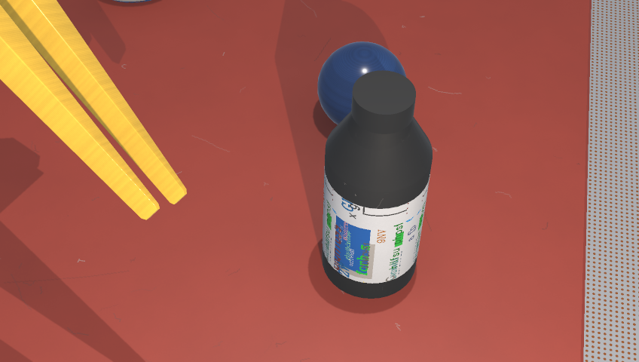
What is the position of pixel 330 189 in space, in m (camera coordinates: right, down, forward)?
(0.006, 0.004, 0.485)

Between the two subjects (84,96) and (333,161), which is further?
(333,161)

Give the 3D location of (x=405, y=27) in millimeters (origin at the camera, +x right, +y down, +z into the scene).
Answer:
(61, -110, 686)

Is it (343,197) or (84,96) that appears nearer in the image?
(84,96)

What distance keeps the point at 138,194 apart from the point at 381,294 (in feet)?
0.612

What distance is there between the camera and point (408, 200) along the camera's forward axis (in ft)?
1.561

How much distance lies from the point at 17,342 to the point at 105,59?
0.225 m

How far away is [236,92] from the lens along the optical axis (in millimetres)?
640

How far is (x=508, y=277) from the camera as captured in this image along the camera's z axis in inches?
21.42

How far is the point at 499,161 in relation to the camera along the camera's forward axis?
0.603 m

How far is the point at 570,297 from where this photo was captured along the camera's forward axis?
1.759ft

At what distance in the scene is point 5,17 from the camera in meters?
0.392

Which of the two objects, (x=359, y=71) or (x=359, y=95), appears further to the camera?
(x=359, y=71)

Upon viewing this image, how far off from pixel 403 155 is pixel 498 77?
218 mm

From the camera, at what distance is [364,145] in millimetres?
457

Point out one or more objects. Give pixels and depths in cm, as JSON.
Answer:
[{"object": "bottle", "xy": [375, 188], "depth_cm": 46.3}]

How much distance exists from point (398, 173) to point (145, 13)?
306mm

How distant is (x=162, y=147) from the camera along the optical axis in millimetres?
606
